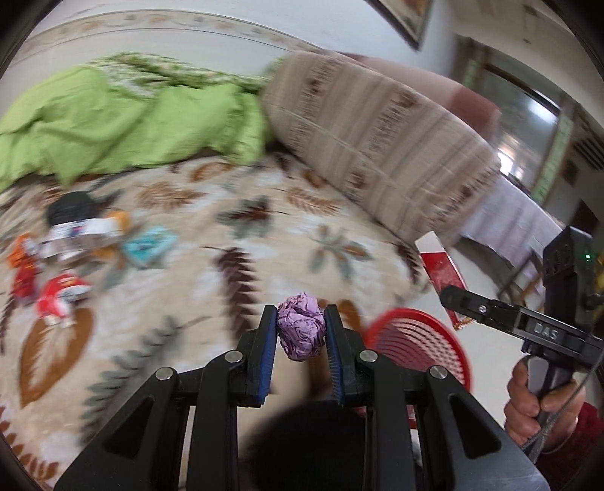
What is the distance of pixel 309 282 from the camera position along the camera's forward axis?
0.352m

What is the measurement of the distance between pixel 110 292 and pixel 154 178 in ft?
1.206

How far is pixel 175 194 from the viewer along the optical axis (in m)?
0.452

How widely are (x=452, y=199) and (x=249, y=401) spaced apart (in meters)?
0.512

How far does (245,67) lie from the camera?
0.827 metres

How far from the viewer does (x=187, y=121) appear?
55.3 centimetres

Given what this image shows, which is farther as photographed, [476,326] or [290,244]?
[476,326]

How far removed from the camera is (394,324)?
14.22 inches

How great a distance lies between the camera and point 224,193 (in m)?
0.480

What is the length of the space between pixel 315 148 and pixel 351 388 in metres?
0.696

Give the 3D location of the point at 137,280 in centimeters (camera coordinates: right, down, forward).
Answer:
(-22.9, 4.0, 26.6)

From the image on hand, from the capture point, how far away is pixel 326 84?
1.774 ft

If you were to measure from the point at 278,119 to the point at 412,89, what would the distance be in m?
0.448

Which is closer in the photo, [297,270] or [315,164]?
[297,270]

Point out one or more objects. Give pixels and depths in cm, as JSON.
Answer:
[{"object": "red basket", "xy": [419, 339], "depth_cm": 36.8}, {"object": "crumpled purple wad", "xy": [301, 331], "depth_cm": 10.3}, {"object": "blanket", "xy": [264, 234], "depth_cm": 42.4}]

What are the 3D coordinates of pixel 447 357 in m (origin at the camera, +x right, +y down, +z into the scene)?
(0.262, 0.190, 0.326)

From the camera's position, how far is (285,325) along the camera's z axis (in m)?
0.105

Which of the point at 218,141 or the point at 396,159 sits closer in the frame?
the point at 396,159
